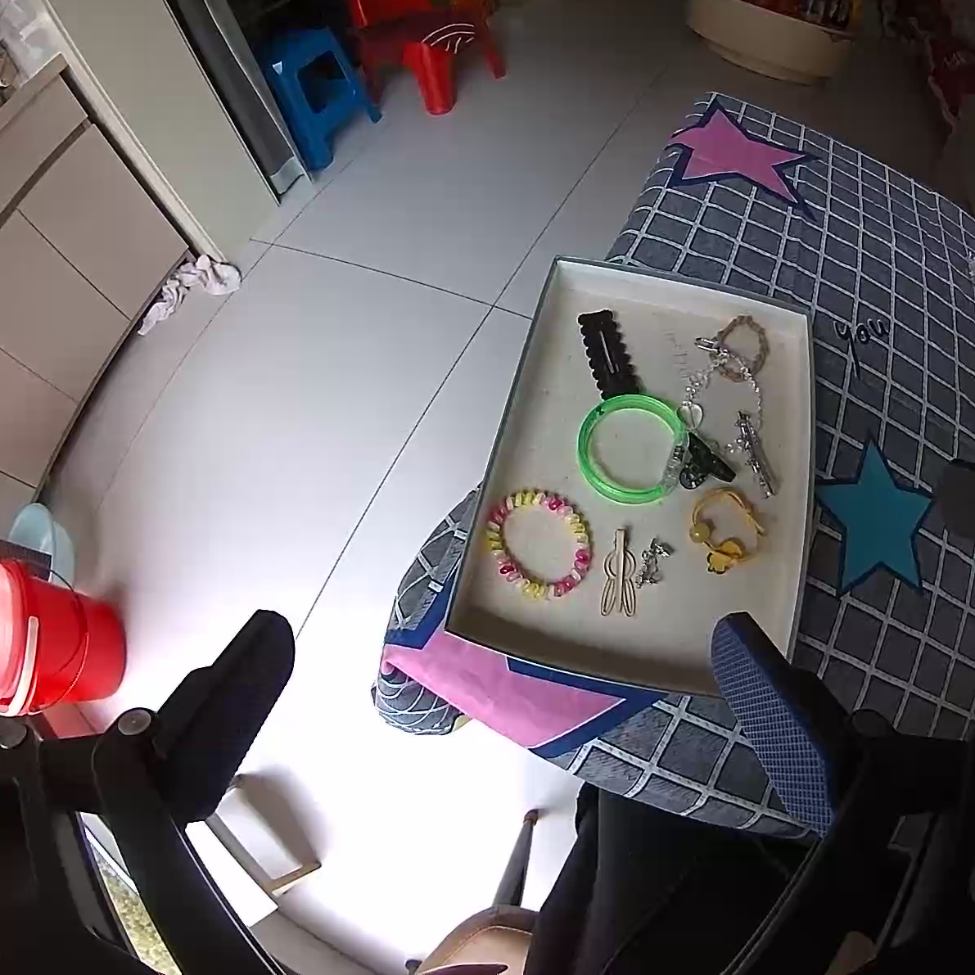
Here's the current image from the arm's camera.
- I'd like to know the width of the jewelry at (494, 533). Use cm. Round it.
- 6 centimetres
- The small silver charm at (749, 440) to the white tray at (658, 647), how far, in cm? Round it.
- 16 centimetres
